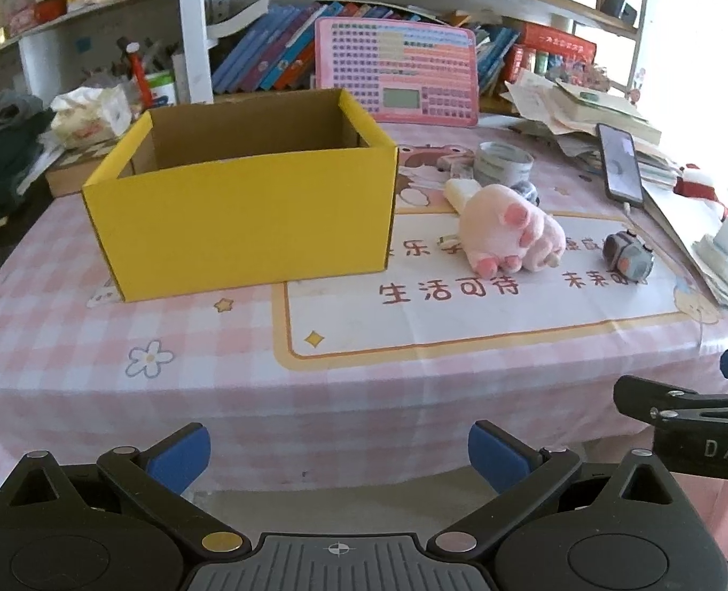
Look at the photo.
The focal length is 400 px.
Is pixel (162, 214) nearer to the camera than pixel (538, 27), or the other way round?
Pixel (162, 214).
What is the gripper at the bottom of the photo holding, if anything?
Nothing; its jaws are open and empty.
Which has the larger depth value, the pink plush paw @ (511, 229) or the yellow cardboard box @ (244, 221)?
The pink plush paw.
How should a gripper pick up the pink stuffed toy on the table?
Close gently around its soft body and lift without squeezing hard.
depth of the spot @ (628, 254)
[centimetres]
37.3 cm.
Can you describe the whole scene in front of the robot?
A table with a pink and white checked cloth holds an open-topped yellow box, a pink plush toy, a phone and some papers. Behind it are shelves with a row of books and a pink board with a keypad-like grid. An open gripper with blue pads is in the foreground, and part of another black robot arm shows at the right.
